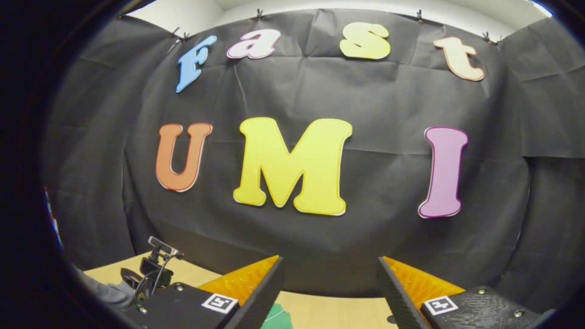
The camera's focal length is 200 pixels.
[request] Tell me the distance from the camera to point <450, 154>. Tell me briefly.
[reply] The z-distance from the camera to point <450, 154> is 42.7 centimeters.
[request] How far into the scene is point <421, 135>, counting from the camera? Use a full sentence.
[reply] Relative to the camera, point <421, 135> sits at a depth of 46.8 centimeters.
[request] Which is more close to camera, point <479, 153> or point <171, 151>? Use a full sentence.
[reply] Comparing point <479, 153> and point <171, 151>, the smaller distance from the camera belongs to point <479, 153>.
[request] What's the depth of point <442, 259> in this frame? Use a full sentence.
[reply] From the look of it, point <442, 259> is 40.8 centimeters from the camera.
[request] need distance point <275, 232> to point <442, 259>
Tell me briefly.
[reply] The Euclidean distance from point <275, 232> to point <442, 259> measures 54.0 centimeters.
[request] Please determine whether point <275, 232> is closer to the camera than point <242, 40>. Yes or no?
[reply] Yes
